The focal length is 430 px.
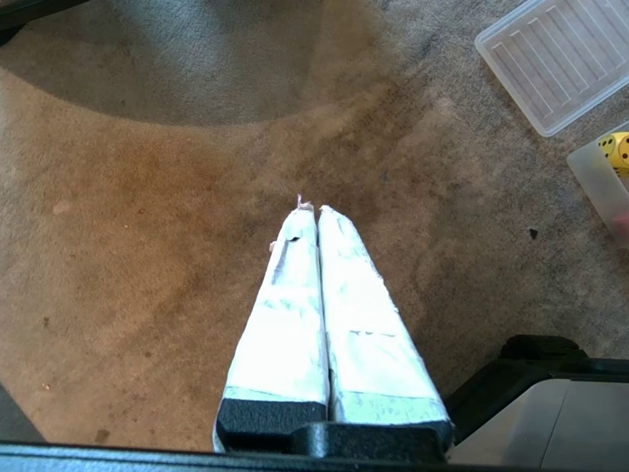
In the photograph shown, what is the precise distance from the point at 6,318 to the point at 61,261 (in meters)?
0.121

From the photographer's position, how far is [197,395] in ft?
2.005

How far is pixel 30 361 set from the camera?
59.5 centimetres

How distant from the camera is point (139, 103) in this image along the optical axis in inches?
24.82

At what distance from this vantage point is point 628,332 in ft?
2.177

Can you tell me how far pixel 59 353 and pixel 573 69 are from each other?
88.6 cm

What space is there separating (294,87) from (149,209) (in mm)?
287

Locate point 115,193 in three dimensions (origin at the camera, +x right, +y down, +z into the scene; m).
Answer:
(-0.302, -0.064, 0.620)

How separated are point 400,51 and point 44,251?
0.621m

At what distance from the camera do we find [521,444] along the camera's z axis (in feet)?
1.275

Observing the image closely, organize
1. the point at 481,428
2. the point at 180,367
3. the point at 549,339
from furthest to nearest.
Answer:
the point at 180,367
the point at 549,339
the point at 481,428

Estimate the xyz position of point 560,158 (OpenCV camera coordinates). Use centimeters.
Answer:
(36.7, -11.5, 67.1)

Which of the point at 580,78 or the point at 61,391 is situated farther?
the point at 580,78

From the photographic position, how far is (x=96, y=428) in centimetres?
59.7

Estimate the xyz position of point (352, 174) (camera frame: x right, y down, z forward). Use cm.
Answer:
(5.6, -9.2, 64.8)

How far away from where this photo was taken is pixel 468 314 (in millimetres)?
648

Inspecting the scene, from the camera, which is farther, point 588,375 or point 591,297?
point 591,297

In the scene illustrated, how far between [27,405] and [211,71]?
0.577 metres

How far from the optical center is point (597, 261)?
0.666 meters

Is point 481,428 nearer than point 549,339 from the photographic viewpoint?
Yes

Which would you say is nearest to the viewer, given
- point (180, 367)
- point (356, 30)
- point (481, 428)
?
point (481, 428)

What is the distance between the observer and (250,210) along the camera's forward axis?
63.3 cm

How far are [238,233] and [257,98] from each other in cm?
20.9
